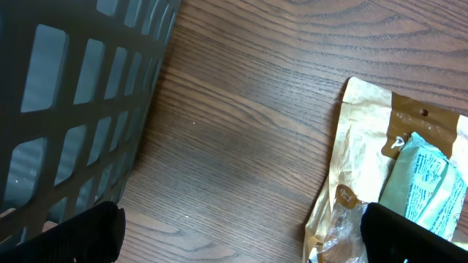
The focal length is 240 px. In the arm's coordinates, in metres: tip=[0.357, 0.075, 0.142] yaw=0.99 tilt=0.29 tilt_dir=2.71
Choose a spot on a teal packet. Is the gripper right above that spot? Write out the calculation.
Teal packet: at (425, 191)
Where the gripper would land: (240, 141)
Gap right in the image ≈ 0.153 m
Gap up in the image ≈ -0.029 m
Image right, in the arm's axes = (cos(yaw), sin(yaw)) = (cos(0.99), sin(0.99)) = (0.549, 0.836)
Image up, in the arm's axes = (-sin(yaw), cos(yaw)) = (-0.836, 0.549)
Move = gap right × image right + gap up × image up = 0.153 × (0.549, 0.836) + (-0.029) × (-0.836, 0.549) = (0.108, 0.112) m
Target = tip + move = (0.357, 0.075) + (0.108, 0.112) = (0.465, 0.187) m
Distance to move = √(0.108² + 0.112²) = 0.156 m
Lined up (within 0.02 m)? 0.156 ≥ 0.02, so no
